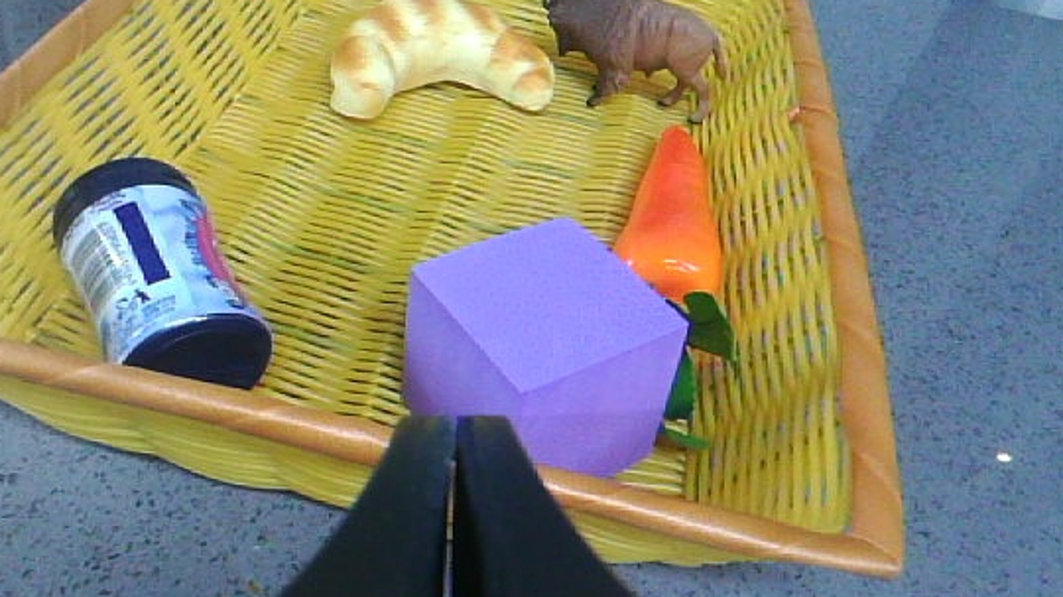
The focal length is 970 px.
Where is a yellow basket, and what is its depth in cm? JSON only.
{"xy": [189, 66], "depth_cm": 41.2}
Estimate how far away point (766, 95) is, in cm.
44.0
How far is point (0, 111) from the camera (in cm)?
30.7
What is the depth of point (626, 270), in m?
0.299
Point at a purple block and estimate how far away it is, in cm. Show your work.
Location: (534, 328)
Endpoints: (411, 296), (672, 377)
Size in the image = sqrt((672 - 411)^2 + (377 - 296)^2) = 273 px
Real size ≈ 8.2 cm
Depth = focal length * real size / size in the image = 970 * 8.2 / 273 = 29.1 cm
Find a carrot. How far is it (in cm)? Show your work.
Location: (670, 243)
Endpoints: (626, 225), (709, 210)
Size in the image = sqrt((709 - 626)^2 + (225 - 210)^2) = 84 px
Real size ≈ 3.2 cm
Depth = focal length * real size / size in the image = 970 * 3.2 / 84 = 37.0 cm
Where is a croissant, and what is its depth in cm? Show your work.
Location: (422, 38)
Endpoints: (332, 58), (537, 46)
Size in the image = sqrt((537 - 332)^2 + (58 - 46)^2) = 205 px
Real size ≈ 10.1 cm
Depth = focal length * real size / size in the image = 970 * 10.1 / 205 = 47.8 cm
